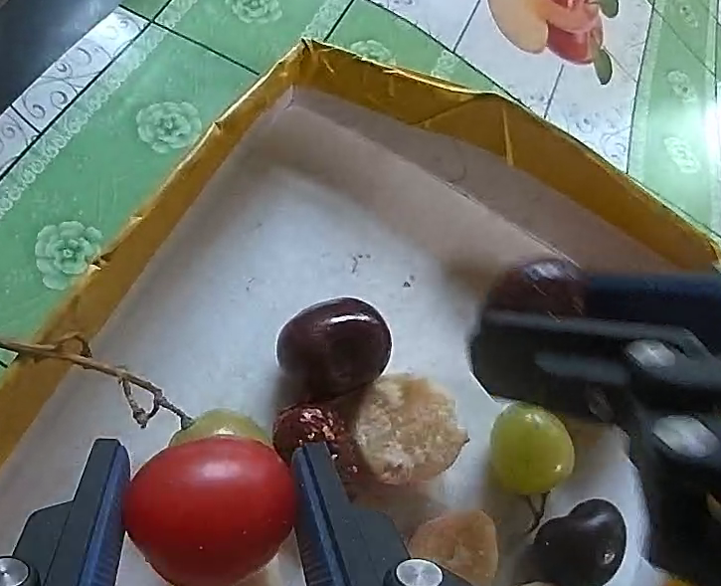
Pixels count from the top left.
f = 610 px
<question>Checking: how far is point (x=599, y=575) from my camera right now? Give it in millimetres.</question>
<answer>around 156 millimetres</answer>
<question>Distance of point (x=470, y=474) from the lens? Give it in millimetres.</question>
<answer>around 175 millimetres</answer>
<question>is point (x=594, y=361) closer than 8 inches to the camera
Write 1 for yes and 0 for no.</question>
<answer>1</answer>
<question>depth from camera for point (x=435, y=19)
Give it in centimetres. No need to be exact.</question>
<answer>around 25 centimetres</answer>
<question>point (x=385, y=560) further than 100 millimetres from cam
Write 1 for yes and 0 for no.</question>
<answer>0</answer>
